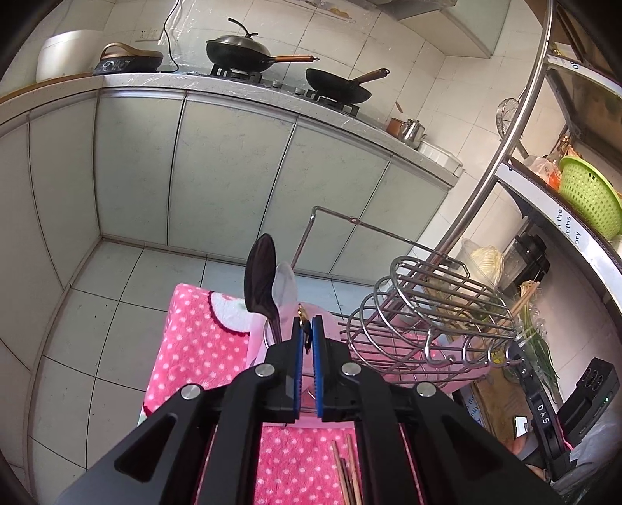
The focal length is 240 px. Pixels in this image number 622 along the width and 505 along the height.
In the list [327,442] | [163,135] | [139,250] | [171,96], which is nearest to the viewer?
[327,442]

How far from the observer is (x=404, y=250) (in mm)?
1197

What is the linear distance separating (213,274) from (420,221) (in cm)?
101.4

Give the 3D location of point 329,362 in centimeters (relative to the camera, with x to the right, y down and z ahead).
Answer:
(0.8, 3.8, 8.8)

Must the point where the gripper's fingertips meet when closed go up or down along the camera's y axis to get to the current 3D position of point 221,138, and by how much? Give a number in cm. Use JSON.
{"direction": "up", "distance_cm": 46.1}

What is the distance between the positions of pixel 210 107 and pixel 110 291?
791 millimetres

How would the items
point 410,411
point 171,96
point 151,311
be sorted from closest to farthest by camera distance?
point 410,411
point 171,96
point 151,311

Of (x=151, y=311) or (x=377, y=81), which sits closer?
(x=151, y=311)

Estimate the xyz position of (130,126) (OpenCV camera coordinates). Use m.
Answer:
(-0.636, -0.489, 0.567)

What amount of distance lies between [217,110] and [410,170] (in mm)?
778

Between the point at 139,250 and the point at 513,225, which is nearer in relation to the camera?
the point at 513,225

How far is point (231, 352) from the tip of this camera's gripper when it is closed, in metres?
0.216

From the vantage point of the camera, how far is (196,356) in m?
0.270

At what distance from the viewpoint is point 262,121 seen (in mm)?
686

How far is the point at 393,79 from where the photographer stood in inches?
41.11

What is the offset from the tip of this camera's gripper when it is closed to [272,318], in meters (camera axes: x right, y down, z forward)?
(-0.024, 0.001, 0.023)

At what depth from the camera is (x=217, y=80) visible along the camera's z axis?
55.2 cm

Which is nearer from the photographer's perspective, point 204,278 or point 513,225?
point 513,225

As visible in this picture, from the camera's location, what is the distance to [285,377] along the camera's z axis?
79 millimetres

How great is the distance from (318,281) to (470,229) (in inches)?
31.35

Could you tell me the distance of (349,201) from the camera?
37.70 inches

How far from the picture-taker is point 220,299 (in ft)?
1.133

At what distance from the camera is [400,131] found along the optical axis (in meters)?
1.057

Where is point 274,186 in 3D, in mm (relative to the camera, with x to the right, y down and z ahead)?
(-130, -291, 861)

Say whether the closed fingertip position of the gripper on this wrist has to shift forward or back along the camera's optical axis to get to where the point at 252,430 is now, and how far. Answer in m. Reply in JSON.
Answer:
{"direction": "back", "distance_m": 0.080}

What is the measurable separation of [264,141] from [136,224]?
0.658m

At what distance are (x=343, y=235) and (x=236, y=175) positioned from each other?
539mm
